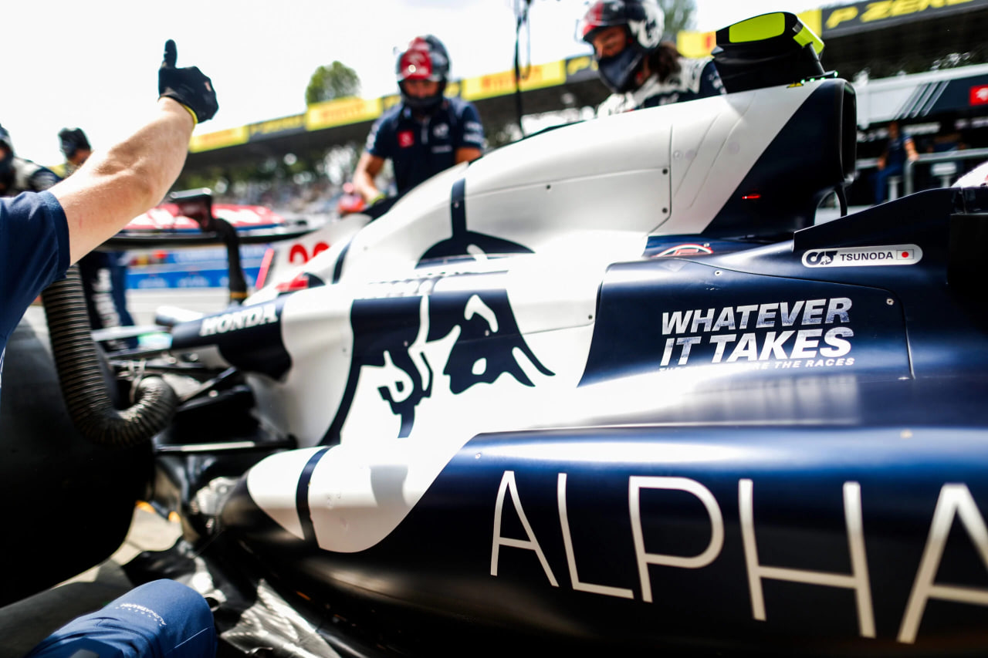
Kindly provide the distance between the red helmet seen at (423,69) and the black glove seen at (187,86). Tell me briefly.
Roughly 1.67 metres.

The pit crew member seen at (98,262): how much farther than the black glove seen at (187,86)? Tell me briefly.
Around 2.83 metres deeper.

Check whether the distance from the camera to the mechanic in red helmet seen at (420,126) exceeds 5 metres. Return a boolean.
False

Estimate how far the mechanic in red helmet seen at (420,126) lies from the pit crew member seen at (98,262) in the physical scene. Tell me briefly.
Approximately 2.33 metres.

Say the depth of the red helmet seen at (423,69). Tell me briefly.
Roughly 3.19 metres.

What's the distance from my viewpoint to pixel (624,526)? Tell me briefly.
Estimated at 1.33 metres.

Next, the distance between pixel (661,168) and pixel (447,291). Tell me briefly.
About 0.61 metres.

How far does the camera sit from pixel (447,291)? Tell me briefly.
About 1.86 metres from the camera.

